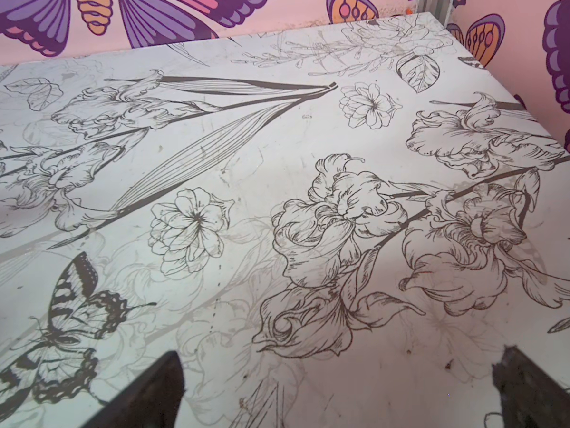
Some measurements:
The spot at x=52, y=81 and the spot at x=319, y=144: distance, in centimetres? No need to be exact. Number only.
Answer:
28
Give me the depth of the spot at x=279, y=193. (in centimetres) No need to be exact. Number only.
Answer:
24
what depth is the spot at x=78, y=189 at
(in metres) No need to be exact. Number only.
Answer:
0.26
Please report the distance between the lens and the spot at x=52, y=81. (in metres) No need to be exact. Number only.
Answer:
0.35
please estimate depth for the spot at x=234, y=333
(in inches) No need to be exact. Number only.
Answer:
7
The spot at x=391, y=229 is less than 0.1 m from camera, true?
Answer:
no
